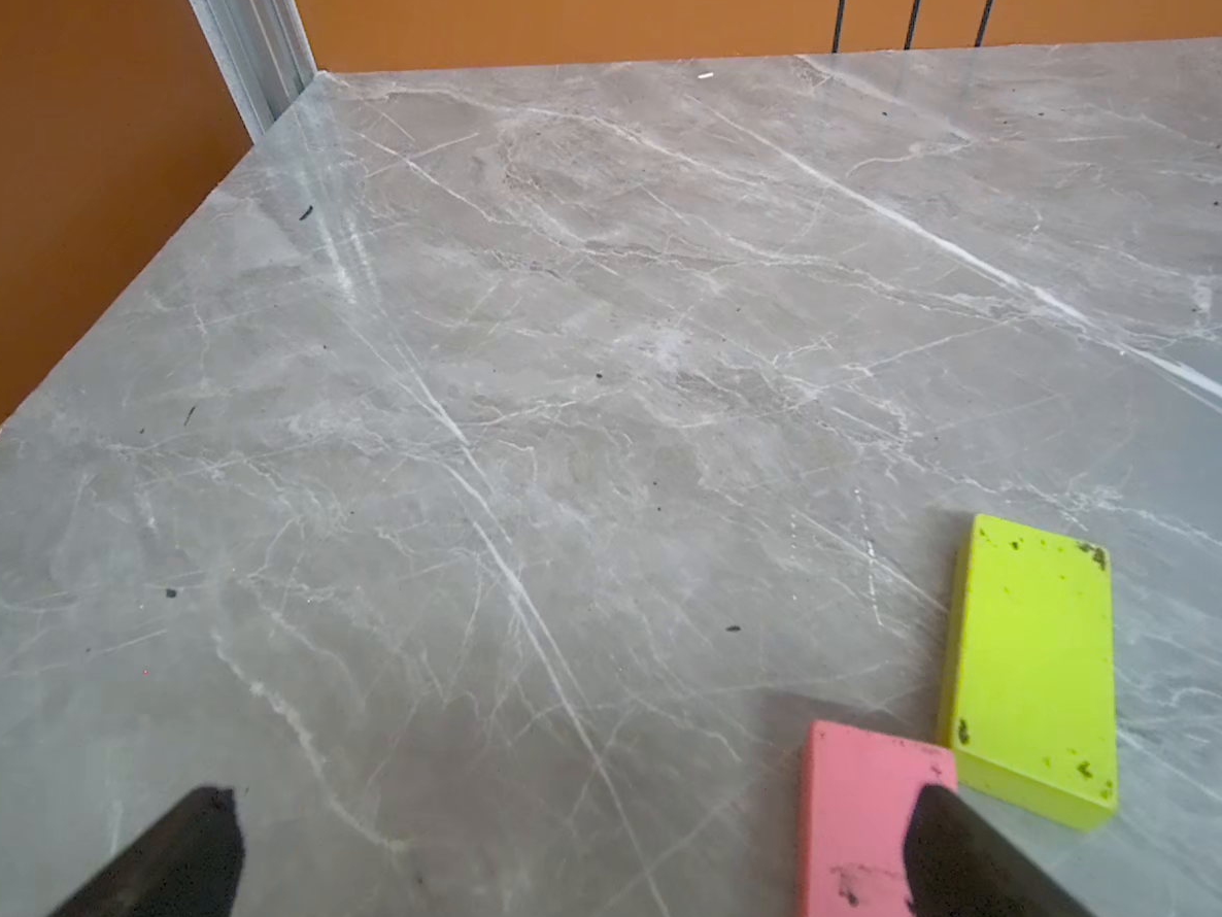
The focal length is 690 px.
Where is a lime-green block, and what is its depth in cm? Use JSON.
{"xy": [1031, 680], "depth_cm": 15.2}
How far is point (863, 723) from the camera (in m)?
0.165
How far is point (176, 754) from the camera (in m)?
0.179
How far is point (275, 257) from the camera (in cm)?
32.3
